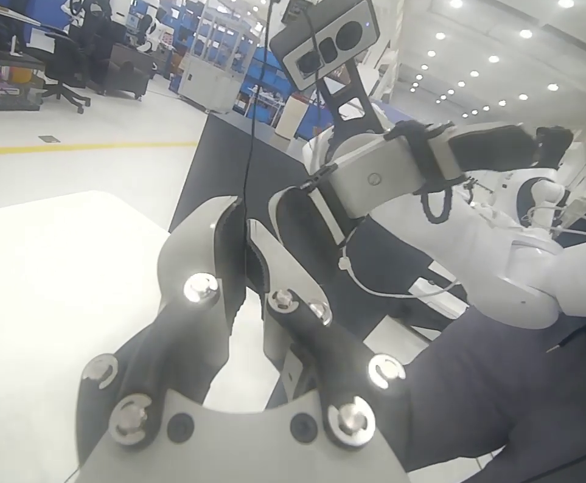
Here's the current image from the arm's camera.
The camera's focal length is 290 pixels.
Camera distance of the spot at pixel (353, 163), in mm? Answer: Estimated at 201 mm.
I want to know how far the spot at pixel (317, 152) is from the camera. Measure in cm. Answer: Its depth is about 32.1 cm.
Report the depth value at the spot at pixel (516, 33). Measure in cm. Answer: Its depth is about 506.1 cm.
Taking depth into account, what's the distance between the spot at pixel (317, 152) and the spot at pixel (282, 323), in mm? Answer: ~268 mm
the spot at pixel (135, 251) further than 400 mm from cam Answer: Yes.
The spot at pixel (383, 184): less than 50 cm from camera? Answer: Yes.
